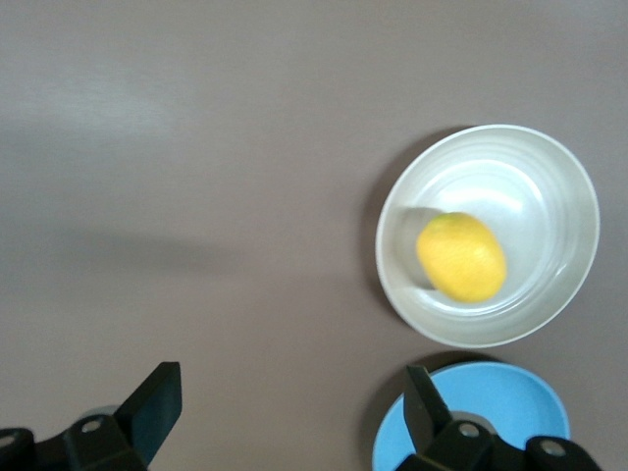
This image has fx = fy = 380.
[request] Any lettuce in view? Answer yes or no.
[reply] no
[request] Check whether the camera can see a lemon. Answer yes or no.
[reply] yes
